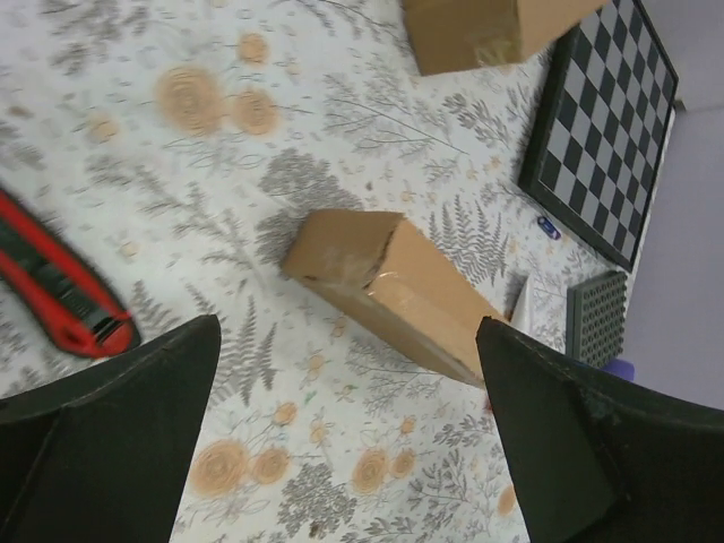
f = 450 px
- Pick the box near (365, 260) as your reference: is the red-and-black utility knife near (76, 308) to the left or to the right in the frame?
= left
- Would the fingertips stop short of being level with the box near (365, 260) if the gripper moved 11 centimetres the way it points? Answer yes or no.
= No
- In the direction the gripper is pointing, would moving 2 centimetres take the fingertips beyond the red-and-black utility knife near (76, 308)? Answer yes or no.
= No
